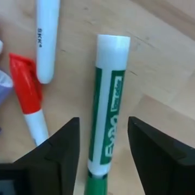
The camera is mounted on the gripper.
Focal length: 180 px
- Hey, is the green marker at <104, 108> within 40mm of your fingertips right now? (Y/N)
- Y.
